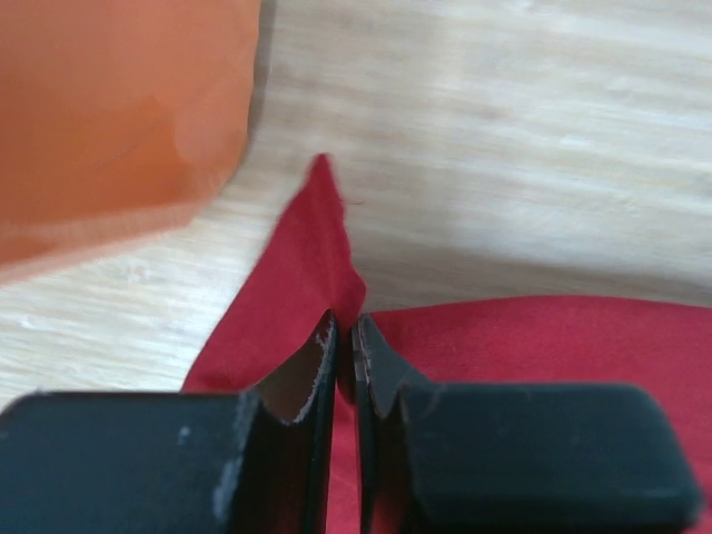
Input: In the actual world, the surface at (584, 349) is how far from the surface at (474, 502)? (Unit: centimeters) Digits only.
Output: 18.6
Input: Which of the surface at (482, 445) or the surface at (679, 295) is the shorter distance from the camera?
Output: surface at (482, 445)
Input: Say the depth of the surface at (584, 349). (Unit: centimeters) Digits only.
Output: 19.0
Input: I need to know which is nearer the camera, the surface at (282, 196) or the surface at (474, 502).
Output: surface at (474, 502)
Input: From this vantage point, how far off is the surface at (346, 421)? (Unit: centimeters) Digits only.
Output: 20.3
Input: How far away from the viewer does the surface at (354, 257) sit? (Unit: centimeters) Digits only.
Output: 20.1
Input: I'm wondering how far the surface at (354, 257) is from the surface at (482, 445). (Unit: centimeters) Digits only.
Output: 17.0
